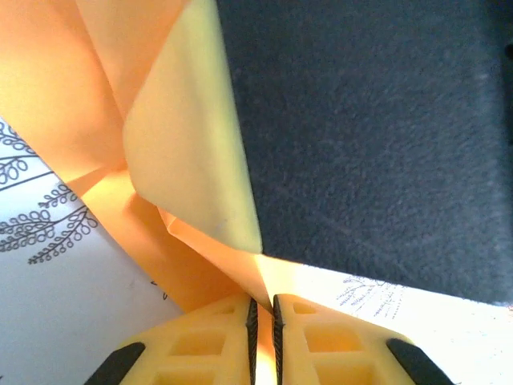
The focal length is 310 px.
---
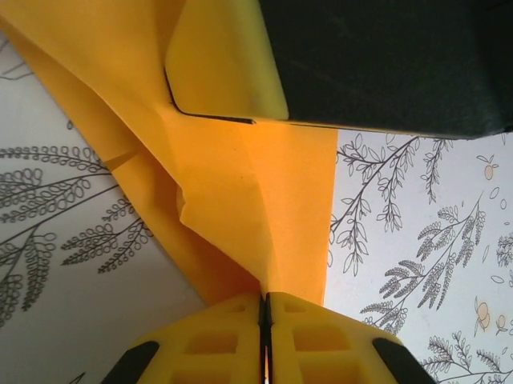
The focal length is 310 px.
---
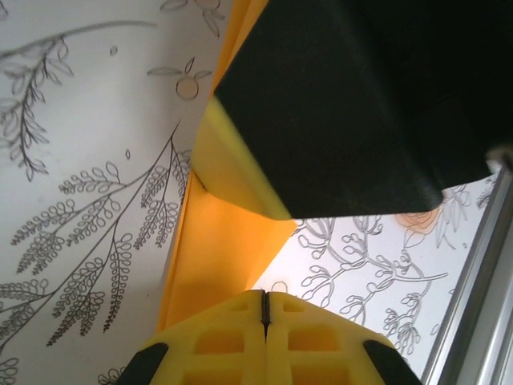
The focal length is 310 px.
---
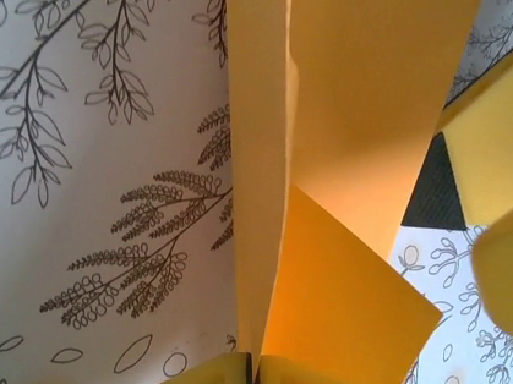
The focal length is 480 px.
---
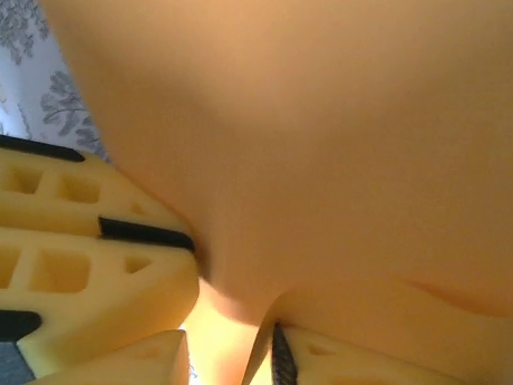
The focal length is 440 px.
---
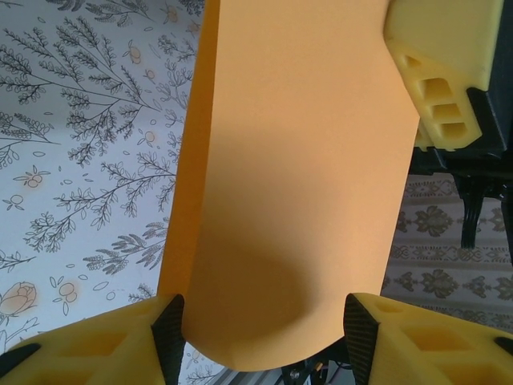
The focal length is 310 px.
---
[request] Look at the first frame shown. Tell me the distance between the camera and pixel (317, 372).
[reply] 0.057 meters
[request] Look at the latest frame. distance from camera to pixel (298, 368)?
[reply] 0.435 meters
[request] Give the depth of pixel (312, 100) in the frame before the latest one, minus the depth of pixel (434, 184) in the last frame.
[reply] -0.559 meters
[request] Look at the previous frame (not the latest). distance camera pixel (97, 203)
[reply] 0.096 meters
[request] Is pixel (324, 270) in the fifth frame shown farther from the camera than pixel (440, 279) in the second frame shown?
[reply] no
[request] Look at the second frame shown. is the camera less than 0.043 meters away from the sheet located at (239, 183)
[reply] no
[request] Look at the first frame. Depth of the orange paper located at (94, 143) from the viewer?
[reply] 0.076 meters
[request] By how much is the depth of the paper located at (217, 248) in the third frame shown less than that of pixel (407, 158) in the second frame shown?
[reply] 0.028 meters
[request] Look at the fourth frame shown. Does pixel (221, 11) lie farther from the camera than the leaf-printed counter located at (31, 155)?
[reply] yes
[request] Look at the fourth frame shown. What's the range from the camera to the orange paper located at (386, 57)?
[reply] 0.123 meters
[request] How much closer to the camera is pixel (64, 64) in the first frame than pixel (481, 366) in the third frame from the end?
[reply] 0.109 meters
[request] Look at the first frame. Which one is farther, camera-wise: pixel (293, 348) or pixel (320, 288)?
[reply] pixel (320, 288)
